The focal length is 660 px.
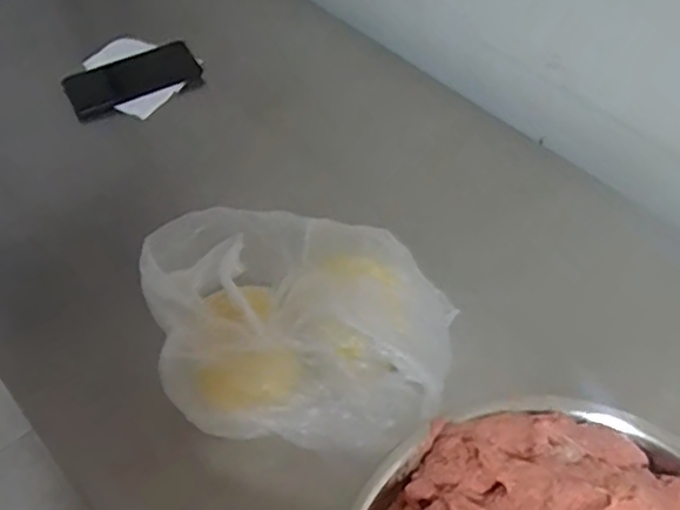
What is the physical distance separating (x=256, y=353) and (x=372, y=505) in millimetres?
141

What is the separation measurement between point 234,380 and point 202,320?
0.051 metres

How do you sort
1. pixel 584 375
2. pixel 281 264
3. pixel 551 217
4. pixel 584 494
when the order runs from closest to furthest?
pixel 584 494 → pixel 281 264 → pixel 584 375 → pixel 551 217

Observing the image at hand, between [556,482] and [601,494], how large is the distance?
2.7 centimetres

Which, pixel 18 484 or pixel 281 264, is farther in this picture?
pixel 18 484

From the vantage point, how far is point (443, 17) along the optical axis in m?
1.230

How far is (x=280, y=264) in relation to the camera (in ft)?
1.772

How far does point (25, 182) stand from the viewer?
5.299ft

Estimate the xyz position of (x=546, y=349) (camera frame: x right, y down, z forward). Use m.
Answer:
(0.208, 0.095, 0.665)

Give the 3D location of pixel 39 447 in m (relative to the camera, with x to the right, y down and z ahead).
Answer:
(-0.597, 0.382, 1.322)

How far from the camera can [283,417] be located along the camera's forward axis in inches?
19.54

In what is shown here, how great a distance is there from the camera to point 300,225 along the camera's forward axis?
0.523 meters

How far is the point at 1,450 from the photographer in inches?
52.07

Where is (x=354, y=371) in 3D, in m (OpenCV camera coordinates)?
(0.011, 0.093, 0.529)

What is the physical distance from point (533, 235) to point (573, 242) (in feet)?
0.141

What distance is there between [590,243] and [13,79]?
1.099m

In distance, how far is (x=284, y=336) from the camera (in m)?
0.491

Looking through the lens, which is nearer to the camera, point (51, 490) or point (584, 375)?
point (584, 375)

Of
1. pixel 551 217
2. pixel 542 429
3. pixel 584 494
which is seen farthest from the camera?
pixel 551 217

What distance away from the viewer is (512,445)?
0.416 m

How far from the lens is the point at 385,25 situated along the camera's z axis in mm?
1214

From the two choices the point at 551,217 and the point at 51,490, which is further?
the point at 51,490

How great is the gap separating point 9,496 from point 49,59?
0.848 m
